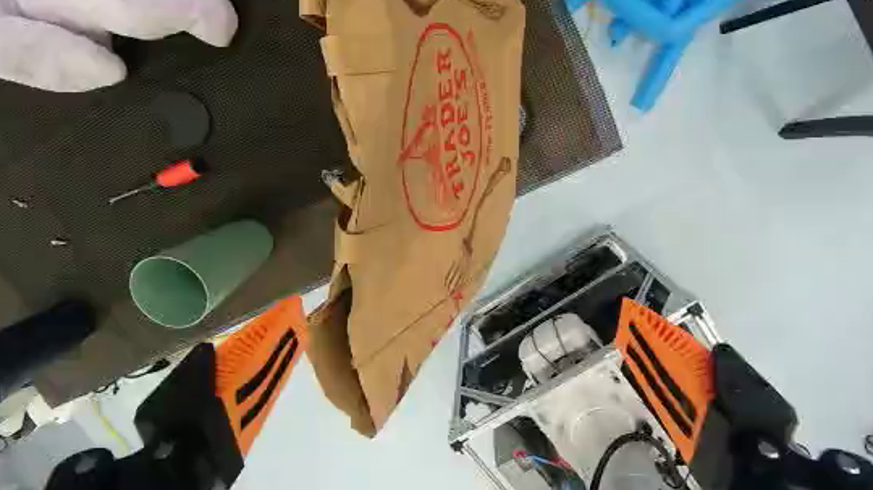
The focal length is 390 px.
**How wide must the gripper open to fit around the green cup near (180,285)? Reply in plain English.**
Looks like 84 millimeters.

